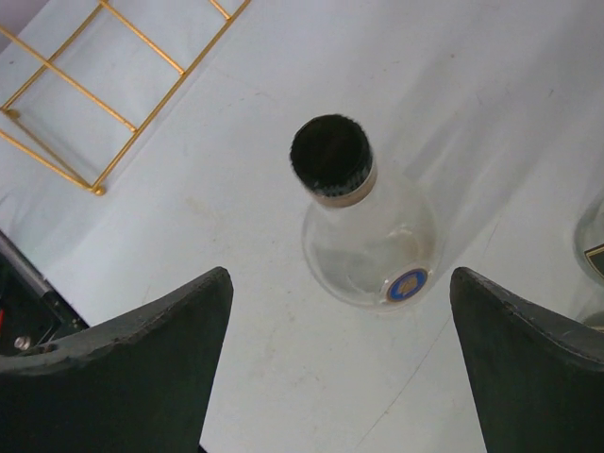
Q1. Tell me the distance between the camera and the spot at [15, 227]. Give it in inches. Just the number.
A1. 19.8

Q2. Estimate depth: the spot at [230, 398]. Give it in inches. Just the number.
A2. 15.0

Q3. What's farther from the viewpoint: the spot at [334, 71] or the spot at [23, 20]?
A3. spot at [23, 20]

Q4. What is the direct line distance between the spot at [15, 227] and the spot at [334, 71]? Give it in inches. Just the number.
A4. 16.1

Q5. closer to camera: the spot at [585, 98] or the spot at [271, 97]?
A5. spot at [585, 98]

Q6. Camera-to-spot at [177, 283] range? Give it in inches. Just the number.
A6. 16.8

